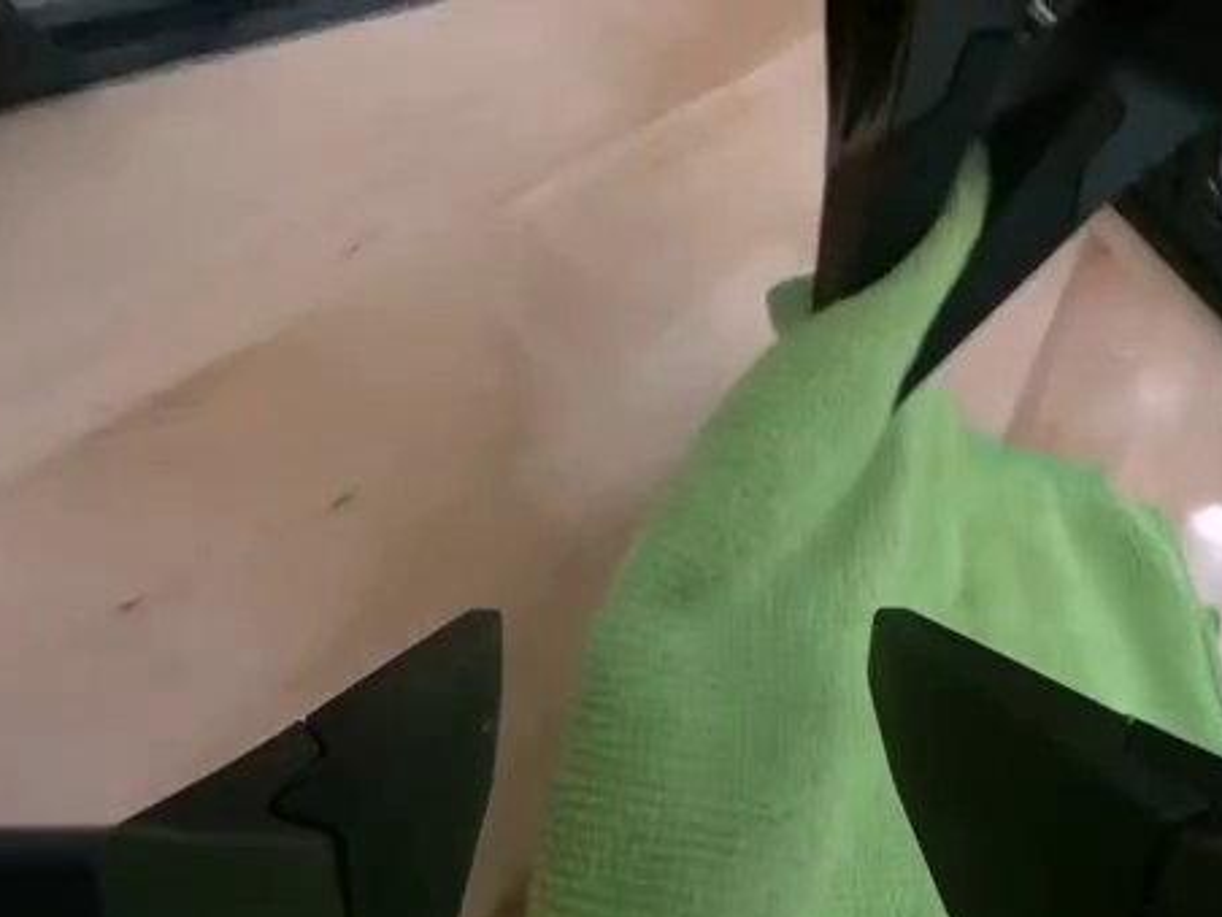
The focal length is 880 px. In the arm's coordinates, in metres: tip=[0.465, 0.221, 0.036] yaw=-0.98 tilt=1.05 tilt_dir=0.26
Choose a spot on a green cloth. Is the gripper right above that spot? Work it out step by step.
Green cloth: pixel (736, 853)
Going straight down, the gripper lands at: (604, 706)
Offset right in the image: about 0.021 m
Offset up in the image: about -0.019 m
Image right, in the arm's axes = (cos(yaw), sin(yaw)) = (cos(-0.98), sin(-0.98)) = (0.557, -0.830)
Image up, in the arm's axes = (-sin(yaw), cos(yaw)) = (0.830, 0.557)
Move = offset right * image right + offset up * image up = 0.021 * (0.557, -0.830) + (-0.019) * (0.830, 0.557) = (-0.004, -0.028) m
Goal = tip + move = (0.465, 0.221) + (-0.004, -0.028) = (0.461, 0.193) m
Length of the move = sqrt((-0.004)^2 + (-0.028)^2) = 0.028 m
Lined up (within 0.02 m)? 0.028 >= 0.02, so no
